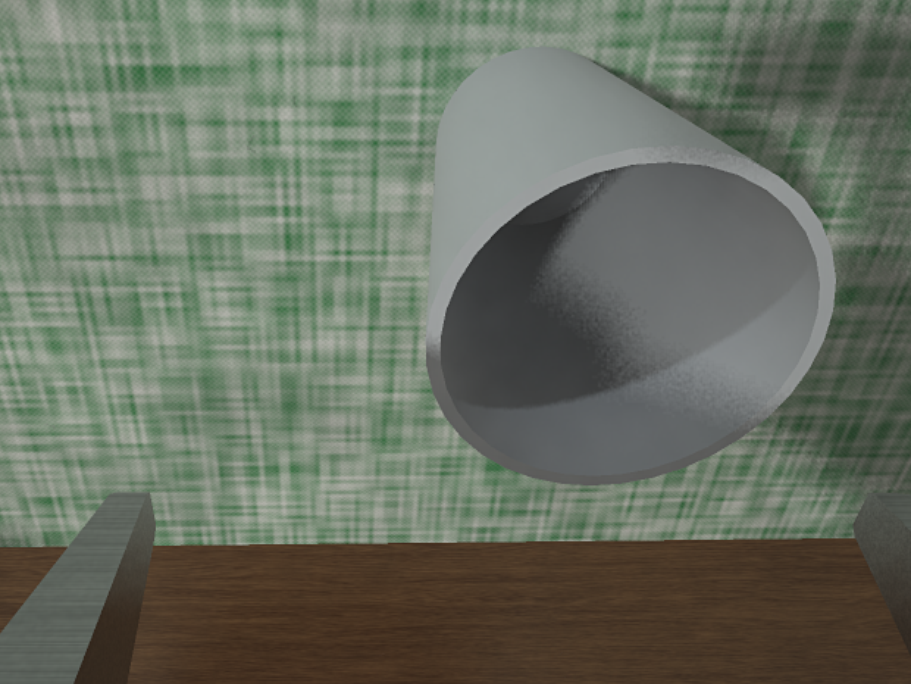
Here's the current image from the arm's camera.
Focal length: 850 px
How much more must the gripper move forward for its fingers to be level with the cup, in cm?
13.2
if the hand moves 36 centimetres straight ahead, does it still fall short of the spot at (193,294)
Nope.
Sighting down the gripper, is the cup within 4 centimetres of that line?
Nope.
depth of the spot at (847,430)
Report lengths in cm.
32.7
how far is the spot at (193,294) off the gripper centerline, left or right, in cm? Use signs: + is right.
-7.4
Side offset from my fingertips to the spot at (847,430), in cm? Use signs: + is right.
+17.0
